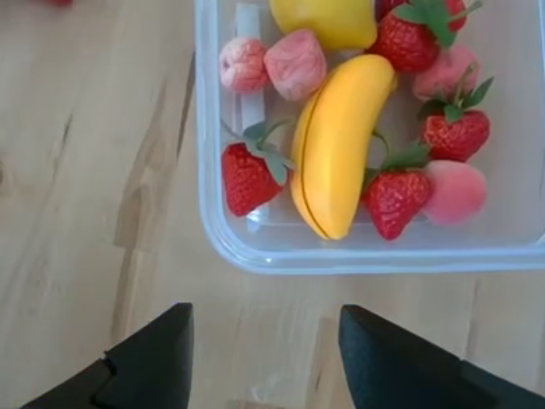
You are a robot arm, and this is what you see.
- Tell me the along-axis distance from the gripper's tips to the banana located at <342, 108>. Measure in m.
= 0.115
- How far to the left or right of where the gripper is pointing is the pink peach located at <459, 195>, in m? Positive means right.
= 0.103
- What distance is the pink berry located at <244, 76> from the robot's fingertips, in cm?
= 14.0
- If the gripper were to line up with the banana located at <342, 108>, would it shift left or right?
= right
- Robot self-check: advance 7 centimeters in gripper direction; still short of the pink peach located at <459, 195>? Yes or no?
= yes
